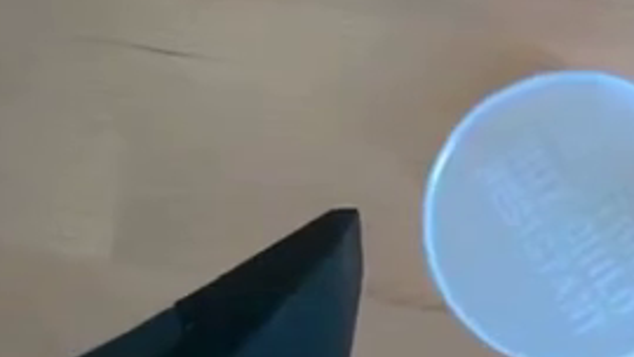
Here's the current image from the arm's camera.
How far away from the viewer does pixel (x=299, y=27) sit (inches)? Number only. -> 6.6
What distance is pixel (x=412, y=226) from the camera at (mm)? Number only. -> 164
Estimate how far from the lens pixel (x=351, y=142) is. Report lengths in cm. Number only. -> 16.6
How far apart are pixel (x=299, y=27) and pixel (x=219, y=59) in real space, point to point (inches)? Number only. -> 0.8
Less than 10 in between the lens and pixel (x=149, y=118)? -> Yes
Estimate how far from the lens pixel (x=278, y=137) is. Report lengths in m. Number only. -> 0.172
